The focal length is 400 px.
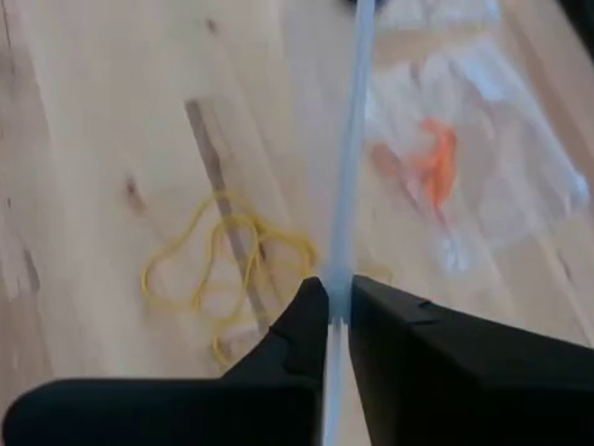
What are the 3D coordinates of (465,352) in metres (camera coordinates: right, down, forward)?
(0.020, 0.016, 0.048)

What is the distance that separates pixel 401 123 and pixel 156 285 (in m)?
0.212

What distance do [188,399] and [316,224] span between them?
243 millimetres

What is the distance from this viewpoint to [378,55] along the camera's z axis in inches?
12.66

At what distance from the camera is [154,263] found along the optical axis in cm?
24.9

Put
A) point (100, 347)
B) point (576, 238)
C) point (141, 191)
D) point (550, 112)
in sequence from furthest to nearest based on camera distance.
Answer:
point (550, 112), point (576, 238), point (141, 191), point (100, 347)

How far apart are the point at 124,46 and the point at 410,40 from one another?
224mm

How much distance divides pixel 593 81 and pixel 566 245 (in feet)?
0.533

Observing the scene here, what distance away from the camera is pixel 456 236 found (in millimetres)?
290

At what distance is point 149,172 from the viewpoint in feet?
0.869

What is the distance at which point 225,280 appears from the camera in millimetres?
254

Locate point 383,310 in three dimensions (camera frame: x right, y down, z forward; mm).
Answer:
(15, 15, 70)

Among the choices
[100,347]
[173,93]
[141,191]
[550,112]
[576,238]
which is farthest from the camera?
[550,112]

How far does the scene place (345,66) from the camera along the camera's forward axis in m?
0.314

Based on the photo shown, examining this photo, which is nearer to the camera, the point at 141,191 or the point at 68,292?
the point at 68,292

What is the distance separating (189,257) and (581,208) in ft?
0.987

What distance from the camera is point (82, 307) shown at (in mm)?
235

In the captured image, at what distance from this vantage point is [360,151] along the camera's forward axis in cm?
29.6

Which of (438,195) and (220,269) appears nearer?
(220,269)

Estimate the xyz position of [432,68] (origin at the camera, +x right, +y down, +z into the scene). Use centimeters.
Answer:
(11.0, -12.6, 32.7)

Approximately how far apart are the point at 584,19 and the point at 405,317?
17.07 inches

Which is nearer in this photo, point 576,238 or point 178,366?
point 178,366

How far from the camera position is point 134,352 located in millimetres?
234
